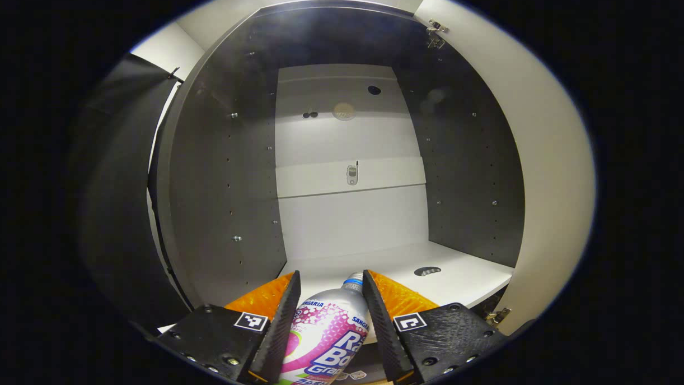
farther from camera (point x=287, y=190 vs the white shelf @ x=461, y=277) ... point x=287, y=190
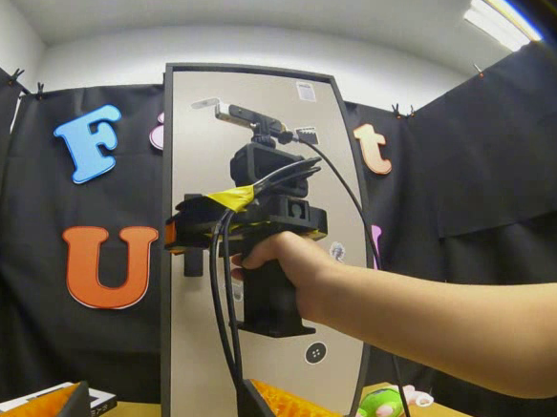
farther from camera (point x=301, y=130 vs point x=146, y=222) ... point x=146, y=222
